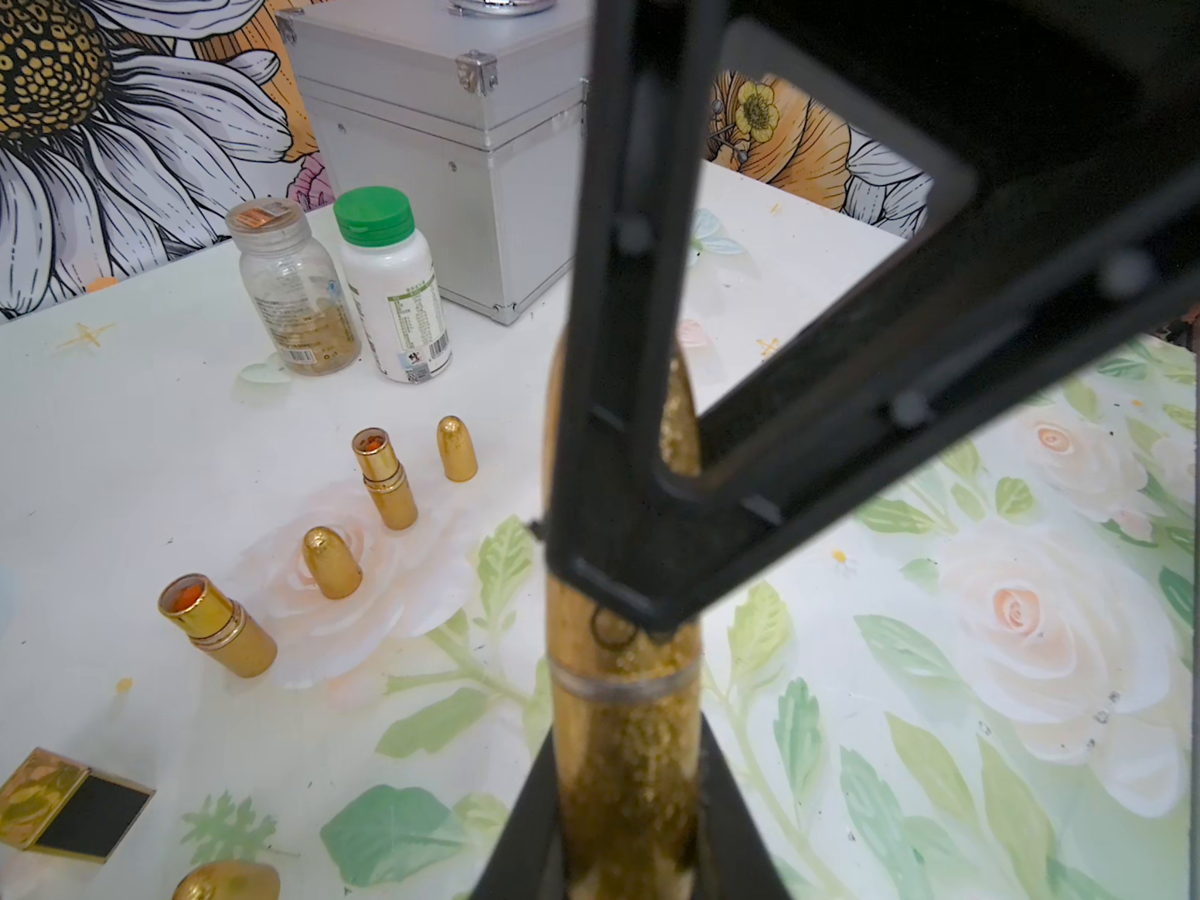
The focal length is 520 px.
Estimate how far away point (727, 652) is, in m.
0.260
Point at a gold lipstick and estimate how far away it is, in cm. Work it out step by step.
Location: (383, 472)
Opposite edges: (367, 428), (402, 528)
Span in the image = sqrt((402 - 367)^2 + (528 - 428)^2) = 106 px
Real span ≈ 5.8 cm
Depth = focal length * real span / span in the image = 520 * 5.8 / 106 = 28.5 cm
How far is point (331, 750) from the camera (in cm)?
22.1
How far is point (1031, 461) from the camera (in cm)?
35.9
